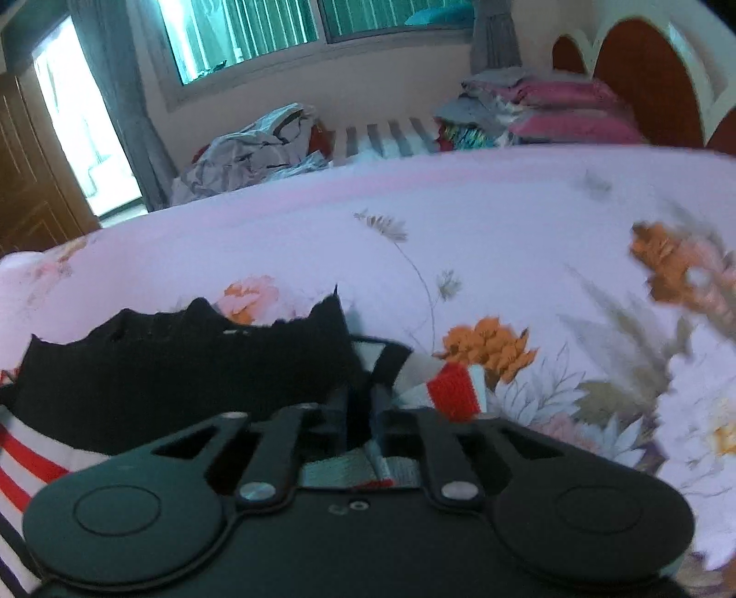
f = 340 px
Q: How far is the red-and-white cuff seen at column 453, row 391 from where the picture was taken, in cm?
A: Roughly 14.2cm.
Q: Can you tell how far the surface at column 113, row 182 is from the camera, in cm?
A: 281.2cm.
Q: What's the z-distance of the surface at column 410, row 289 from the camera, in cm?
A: About 22.9cm.
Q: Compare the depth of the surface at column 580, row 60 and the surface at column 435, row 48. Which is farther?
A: The surface at column 435, row 48 is further away.
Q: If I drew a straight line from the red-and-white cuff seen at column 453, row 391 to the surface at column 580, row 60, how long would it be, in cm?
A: About 168.5cm, straight-line.
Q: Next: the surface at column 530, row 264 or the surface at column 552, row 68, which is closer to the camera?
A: Closer: the surface at column 530, row 264
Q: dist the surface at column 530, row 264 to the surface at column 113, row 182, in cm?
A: I get 410.1cm.
